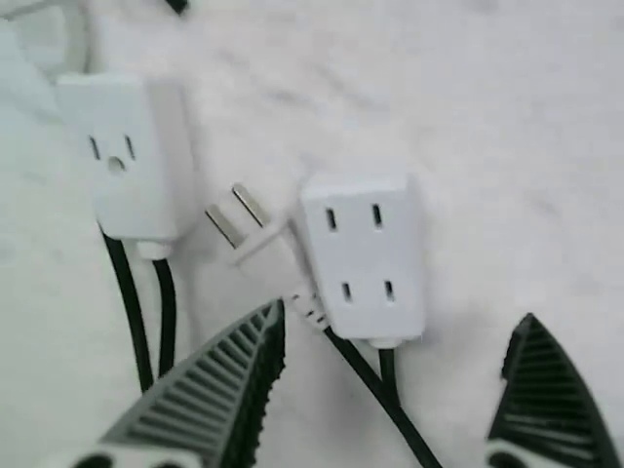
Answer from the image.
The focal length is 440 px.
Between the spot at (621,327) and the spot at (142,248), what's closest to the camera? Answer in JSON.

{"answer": "spot at (621,327)"}

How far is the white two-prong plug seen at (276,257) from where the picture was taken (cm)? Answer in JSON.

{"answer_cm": 14.8}

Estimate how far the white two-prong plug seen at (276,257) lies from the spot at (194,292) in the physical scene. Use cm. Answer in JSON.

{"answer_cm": 3.7}

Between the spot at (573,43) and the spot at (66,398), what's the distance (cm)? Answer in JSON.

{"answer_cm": 23.5}

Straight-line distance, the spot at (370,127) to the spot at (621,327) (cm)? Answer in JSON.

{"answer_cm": 9.1}

